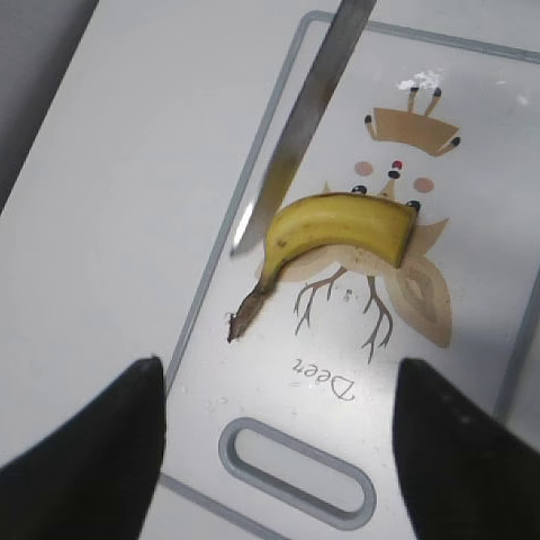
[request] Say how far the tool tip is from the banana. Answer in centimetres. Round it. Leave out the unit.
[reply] 25
